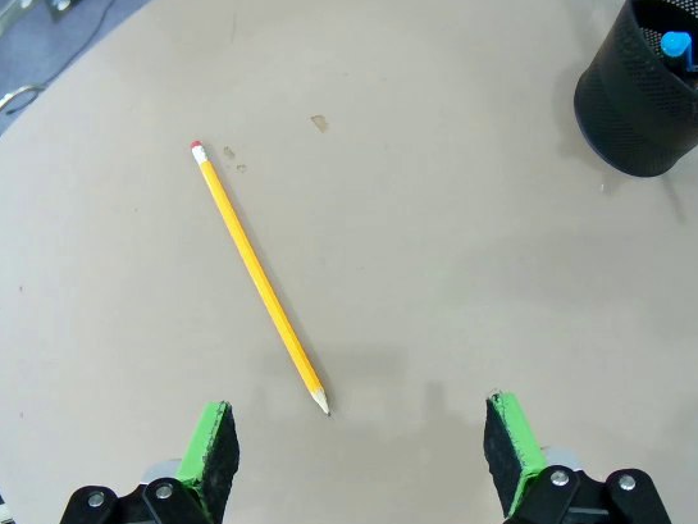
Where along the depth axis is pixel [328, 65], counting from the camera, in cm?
27.6cm
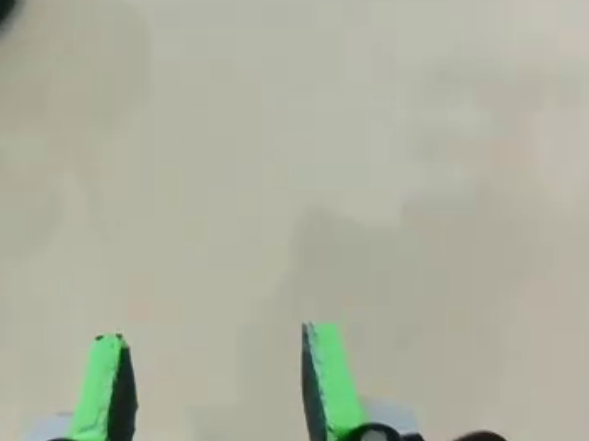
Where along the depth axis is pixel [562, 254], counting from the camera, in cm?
29.6cm
